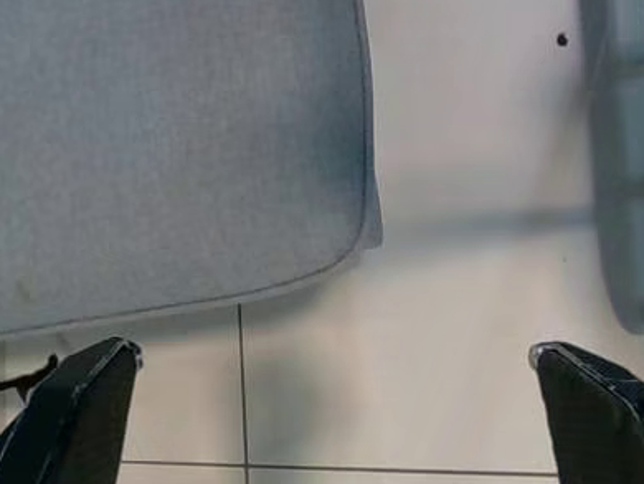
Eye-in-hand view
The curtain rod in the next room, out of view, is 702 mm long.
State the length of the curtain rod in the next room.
The curtain rod is 702 mm long.
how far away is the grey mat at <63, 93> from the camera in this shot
Roughly 441mm.
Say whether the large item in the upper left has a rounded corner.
Yes, it does.
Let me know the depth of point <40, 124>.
Roughly 447mm.
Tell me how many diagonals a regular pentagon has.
A regular pentagon has five diagonals.
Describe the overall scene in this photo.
The camera looks down at a pale tiled floor with dark grout lines. A large grey fabric-covered object with a rounded, piped corner fills the upper left, and part of another grey object shows at the right edge. Two dark gripper fingers reach in from the lower corners.
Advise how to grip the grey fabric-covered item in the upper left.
Pinch it gently by its piped edge.
